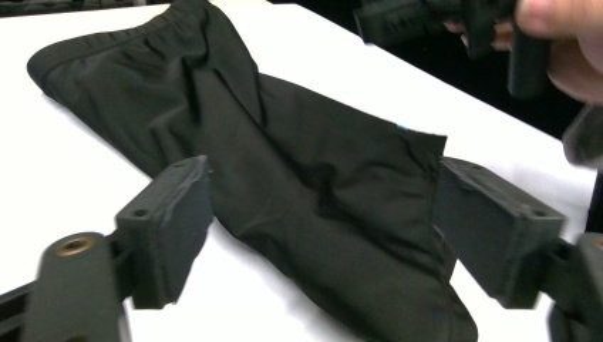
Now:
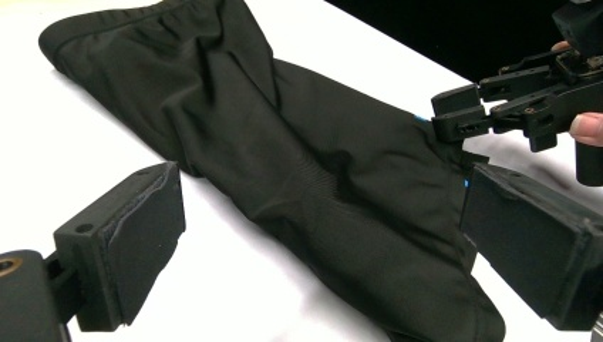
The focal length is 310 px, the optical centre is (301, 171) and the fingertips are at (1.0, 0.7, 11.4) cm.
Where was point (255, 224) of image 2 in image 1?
[241, 241]
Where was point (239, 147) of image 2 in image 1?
[224, 166]
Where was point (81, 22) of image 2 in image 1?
[69, 46]
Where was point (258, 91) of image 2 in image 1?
[242, 110]
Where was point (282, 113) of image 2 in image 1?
[267, 129]
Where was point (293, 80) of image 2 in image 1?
[278, 94]
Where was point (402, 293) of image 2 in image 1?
[379, 304]
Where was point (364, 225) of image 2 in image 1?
[344, 240]
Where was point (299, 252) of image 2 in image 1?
[283, 268]
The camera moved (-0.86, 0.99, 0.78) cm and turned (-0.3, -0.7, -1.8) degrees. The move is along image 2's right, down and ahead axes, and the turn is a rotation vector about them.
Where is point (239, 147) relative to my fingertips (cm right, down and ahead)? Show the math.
In image 1: (224, 166)
Lens distortion: small
Corrected for the turn = (224, 166) rotated by (0.3, 0.7, 1.8) degrees = (228, 162)
Parallax in y = 162 − 147 = 15 px
Pixels from centre = 162 − 171 = -9 px
Depth = (focal length × move down − pixels from centre × move ahead) ÷ parallax = (310 × 0.99 − (-9) × 0.78) ÷ 15 = (306.9 − (-7.02)) ÷ 15 = 313.92 ÷ 15 = 20.9 cm
Right of the camera = (x − centre x) × depth ÷ focal length = (239 − 301) × 20.9 ÷ 310 = -4.2 cm
Down from the camera = (y − centre y) × depth ÷ focal length = (147 − 171) × 20.9 ÷ 310 = -1.6 cm
From the fingertips = (right, down, depth) − fingertips = (-4.2, -1.6, 20.9) − (1.0, 0.7, 11.4) = (-5.2, -2.3, 9.5) cm
Between the fingers? no
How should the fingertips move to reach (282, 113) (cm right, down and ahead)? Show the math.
In image 1: (267, 129)
Lens distortion: small, but there's too little parallax to triangulate reliably
Depth by eye ≈ 26.3 cm
Right of the camera = (x − centre x) × depth ÷ focal length = (282 − 301) × 26.3 ÷ 310 = -1.6 cm
Down from the camera = (y − centre y) × depth ÷ focal length = (113 − 171) × 26.3 ÷ 310 = -4.9 cm
From the fingertips = (right, down, depth) − fingertips = (-1.6, -4.9, 26.3) − (1.0, 0.7, 11.4) = (-2.6, -5.6, 14.9) cm
Between the fingers? no
